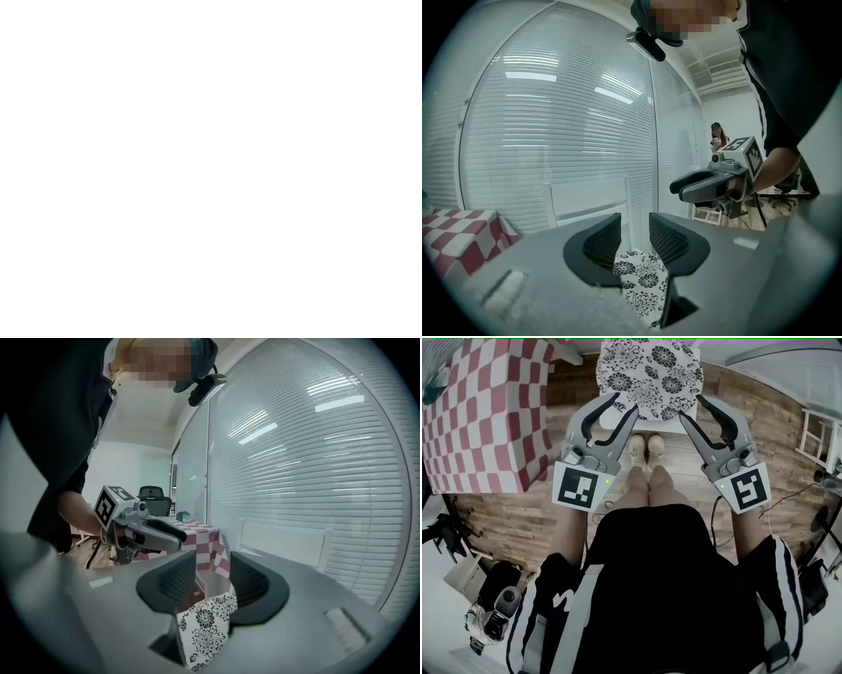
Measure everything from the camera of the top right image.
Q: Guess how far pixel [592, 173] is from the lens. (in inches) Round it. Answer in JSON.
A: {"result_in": 17}
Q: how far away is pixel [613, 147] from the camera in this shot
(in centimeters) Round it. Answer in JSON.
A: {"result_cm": 51}
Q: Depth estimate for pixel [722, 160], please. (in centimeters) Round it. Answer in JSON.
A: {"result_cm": 17}
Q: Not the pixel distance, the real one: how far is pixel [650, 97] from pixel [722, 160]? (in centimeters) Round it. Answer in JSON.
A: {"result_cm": 76}
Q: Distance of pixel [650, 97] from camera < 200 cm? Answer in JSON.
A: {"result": true}
